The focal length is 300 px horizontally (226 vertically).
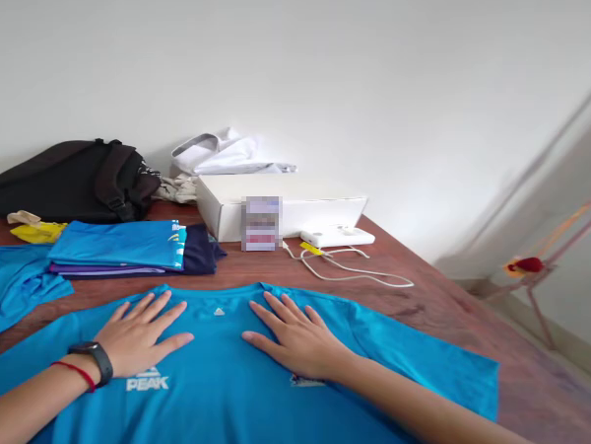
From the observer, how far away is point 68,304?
0.40m

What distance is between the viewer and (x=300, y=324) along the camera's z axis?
44.8 cm

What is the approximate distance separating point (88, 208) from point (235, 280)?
1.282 ft

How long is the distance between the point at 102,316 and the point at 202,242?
0.28m

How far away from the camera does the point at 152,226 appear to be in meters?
0.58

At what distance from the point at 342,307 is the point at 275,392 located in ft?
0.69

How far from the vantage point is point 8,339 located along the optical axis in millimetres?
324

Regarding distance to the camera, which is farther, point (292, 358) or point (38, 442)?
point (292, 358)

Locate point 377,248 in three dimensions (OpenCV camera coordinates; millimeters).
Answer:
(168, 78, 766)

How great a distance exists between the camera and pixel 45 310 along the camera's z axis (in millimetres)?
382

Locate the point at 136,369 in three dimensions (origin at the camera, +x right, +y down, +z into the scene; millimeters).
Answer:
(-187, 238, 329)

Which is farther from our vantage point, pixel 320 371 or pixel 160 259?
pixel 160 259

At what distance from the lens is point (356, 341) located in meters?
0.48

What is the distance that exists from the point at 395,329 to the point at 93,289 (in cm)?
48.9

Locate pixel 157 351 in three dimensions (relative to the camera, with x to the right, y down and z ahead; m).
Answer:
(-0.173, 0.220, 0.357)

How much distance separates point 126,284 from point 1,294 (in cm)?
20.1

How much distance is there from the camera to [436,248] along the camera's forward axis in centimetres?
163.5

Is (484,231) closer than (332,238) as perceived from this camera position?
No

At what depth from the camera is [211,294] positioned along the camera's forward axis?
49.4 cm

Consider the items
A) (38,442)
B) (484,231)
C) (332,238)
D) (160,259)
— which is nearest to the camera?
(38,442)

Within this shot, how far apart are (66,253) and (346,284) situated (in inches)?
19.97

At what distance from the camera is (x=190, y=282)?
0.51 m

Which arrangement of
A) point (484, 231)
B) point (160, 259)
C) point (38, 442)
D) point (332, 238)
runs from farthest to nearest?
point (484, 231)
point (332, 238)
point (160, 259)
point (38, 442)
